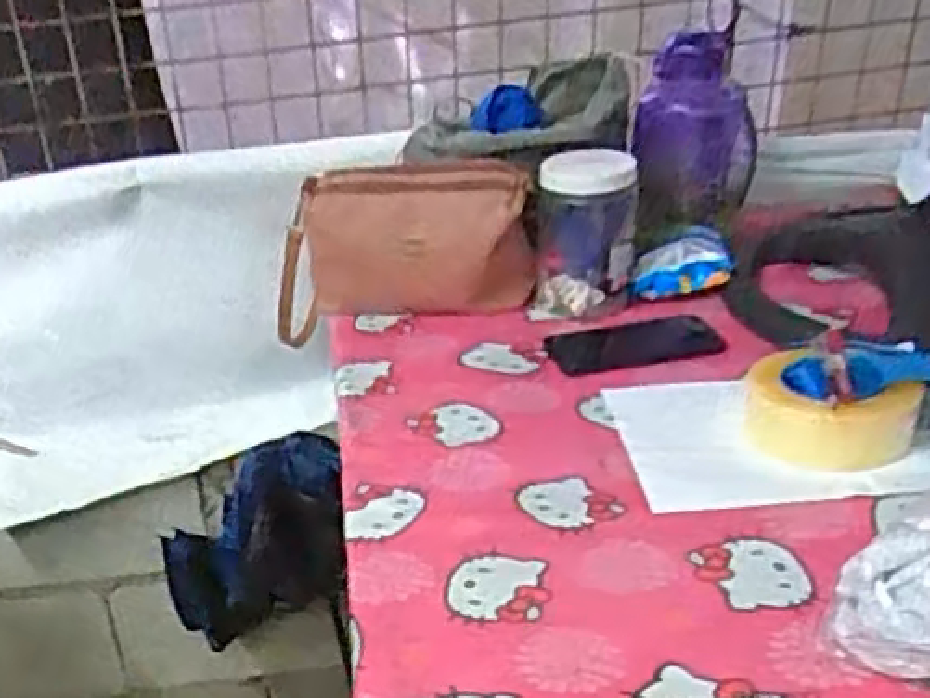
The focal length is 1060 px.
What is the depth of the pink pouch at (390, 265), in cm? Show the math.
Opposite edges: (280, 273), (533, 250)
Physical size ~ 28.2 cm
Size in the image = sqrt((533 - 280)**2 + (273 - 250)**2) = 254 px
Depth = focal length * physical size / size in the image = 1060 * 28.2 / 254 = 117.7 cm
